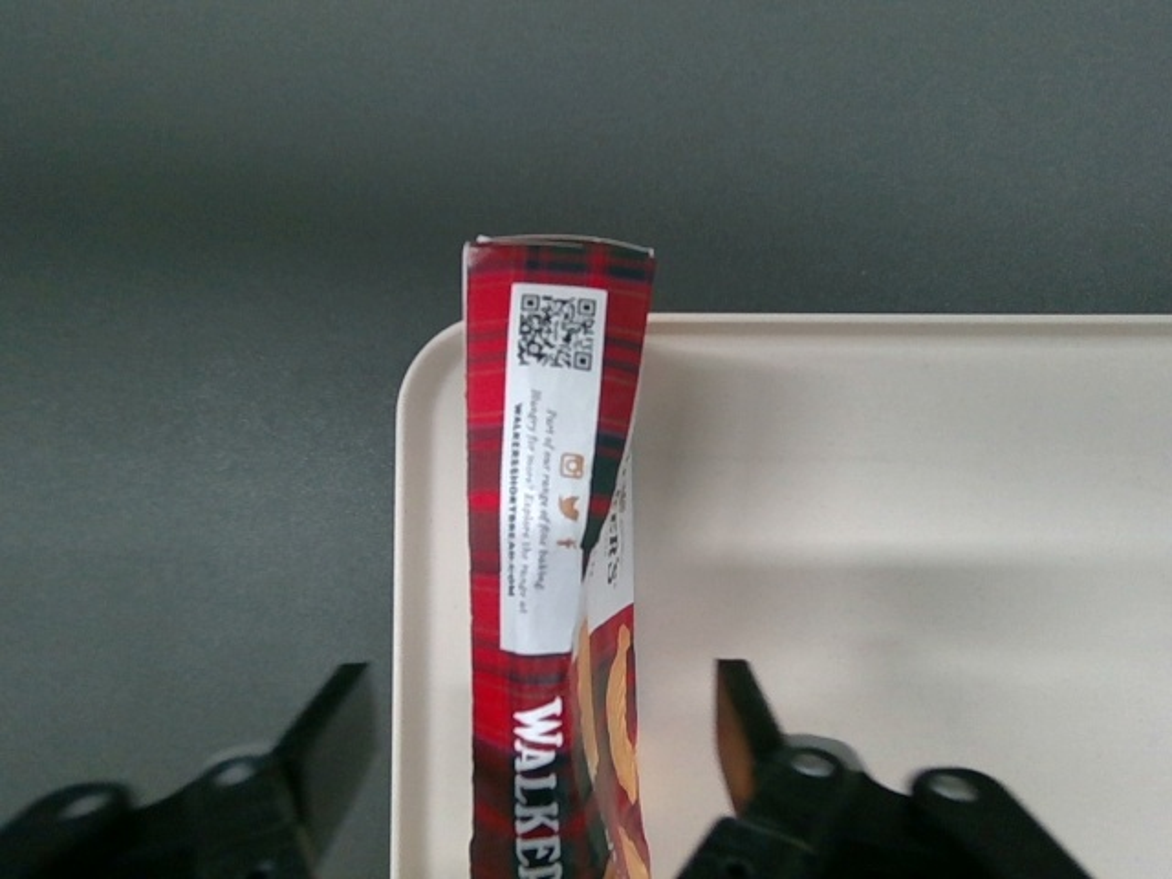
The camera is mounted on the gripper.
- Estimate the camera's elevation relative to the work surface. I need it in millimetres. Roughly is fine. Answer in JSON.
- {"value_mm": 247}
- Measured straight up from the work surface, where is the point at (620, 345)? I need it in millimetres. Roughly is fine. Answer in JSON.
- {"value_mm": 122}
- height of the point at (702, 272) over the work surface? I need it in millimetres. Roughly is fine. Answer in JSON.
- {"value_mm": 0}
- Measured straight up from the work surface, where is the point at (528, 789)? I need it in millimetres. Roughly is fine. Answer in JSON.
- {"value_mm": 121}
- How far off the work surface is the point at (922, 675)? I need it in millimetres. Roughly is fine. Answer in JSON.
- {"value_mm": 0}
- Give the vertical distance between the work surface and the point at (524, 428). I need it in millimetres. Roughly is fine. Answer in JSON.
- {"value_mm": 125}
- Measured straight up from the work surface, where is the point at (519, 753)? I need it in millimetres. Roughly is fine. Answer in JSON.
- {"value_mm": 122}
